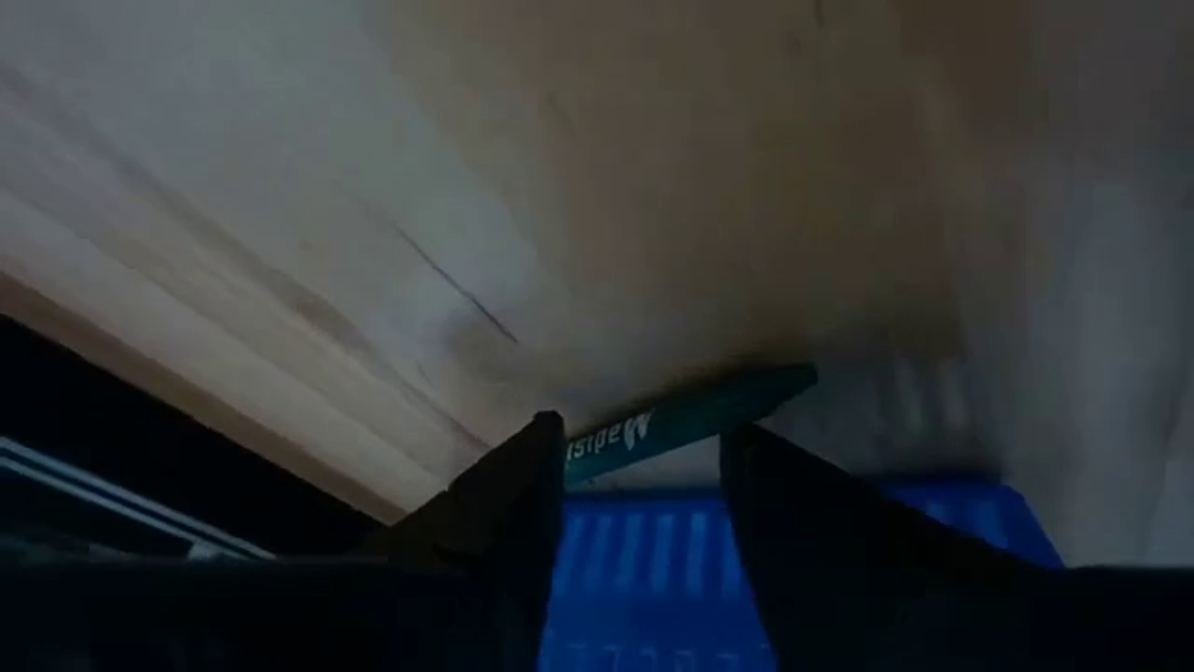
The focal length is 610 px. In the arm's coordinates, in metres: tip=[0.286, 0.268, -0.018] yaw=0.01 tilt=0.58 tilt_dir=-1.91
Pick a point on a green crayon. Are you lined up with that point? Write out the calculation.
Green crayon: pixel (700, 411)
Spot straight below the gripper: (656, 446)
Gap right in the picture ≈ 0.006 m
Gap up in the picture ≈ 0.024 m
Picture right, in the arm's axes = (cos(yaw), sin(yaw)) = (cos(0.01), sin(0.01)) = (1.000, 0.010)
Picture up, in the arm's axes = (-sin(yaw), cos(yaw)) = (-0.010, 1.000)
Move = gap right × picture right + gap up × picture up = 0.006 × (1.000, 0.010) + 0.024 × (-0.010, 1.000) = (0.006, 0.024) m
Goal = tip + move = (0.286, 0.268) + (0.006, 0.024) = (0.292, 0.292) m
Distance to move = √(0.006² + 0.024²) = 0.025 m
Lined up (within 0.02 m)? 0.025 ≥ 0.02, so no
